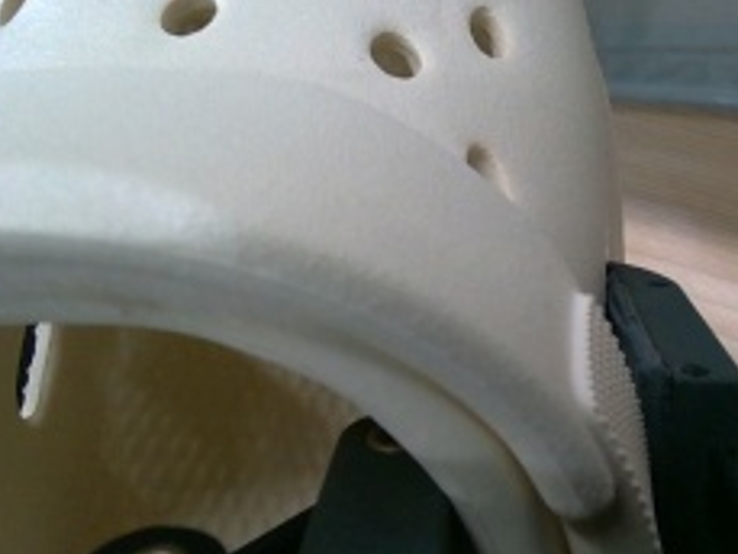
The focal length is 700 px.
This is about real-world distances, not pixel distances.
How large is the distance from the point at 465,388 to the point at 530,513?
0.054 ft

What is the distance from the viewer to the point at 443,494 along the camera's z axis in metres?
0.067

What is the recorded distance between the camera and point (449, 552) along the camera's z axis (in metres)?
0.059

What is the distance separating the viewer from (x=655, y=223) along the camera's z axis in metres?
0.289

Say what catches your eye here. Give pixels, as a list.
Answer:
- clog (262,172)

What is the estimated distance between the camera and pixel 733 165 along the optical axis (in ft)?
0.878

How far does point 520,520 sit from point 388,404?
0.70 inches

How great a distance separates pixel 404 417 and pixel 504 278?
0.052 feet

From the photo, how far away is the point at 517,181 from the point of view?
0.087m

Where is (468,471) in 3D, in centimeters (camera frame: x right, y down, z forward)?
(1.0, 1.9, 6.6)

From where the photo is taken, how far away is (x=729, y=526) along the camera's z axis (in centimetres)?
7.0

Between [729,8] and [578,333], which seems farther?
[729,8]

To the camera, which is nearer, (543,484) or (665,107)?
(543,484)

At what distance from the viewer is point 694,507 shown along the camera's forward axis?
73mm

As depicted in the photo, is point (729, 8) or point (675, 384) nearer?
point (675, 384)

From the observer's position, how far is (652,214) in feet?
0.957

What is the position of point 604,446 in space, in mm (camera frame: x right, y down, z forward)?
(22, 16, 64)

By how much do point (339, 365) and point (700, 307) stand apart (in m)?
0.235
